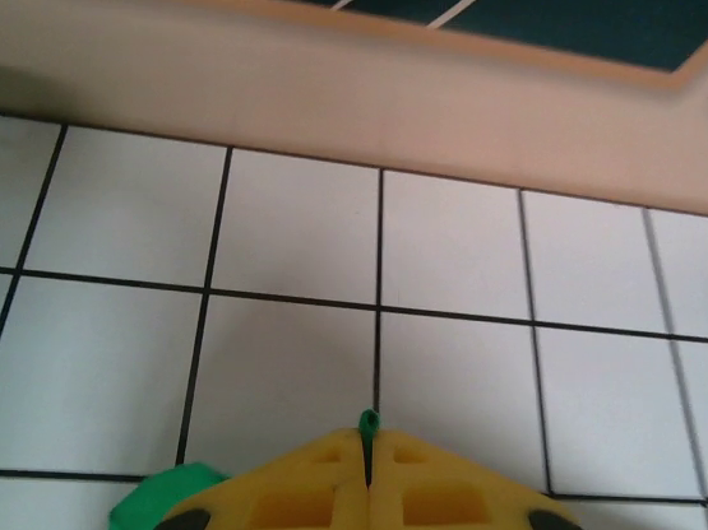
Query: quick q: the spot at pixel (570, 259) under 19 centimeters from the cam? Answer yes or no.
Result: no
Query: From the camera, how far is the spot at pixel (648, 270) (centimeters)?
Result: approximately 35 centimeters
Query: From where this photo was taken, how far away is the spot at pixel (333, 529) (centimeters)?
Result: approximately 6 centimeters
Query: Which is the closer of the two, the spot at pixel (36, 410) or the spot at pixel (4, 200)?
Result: the spot at pixel (36, 410)
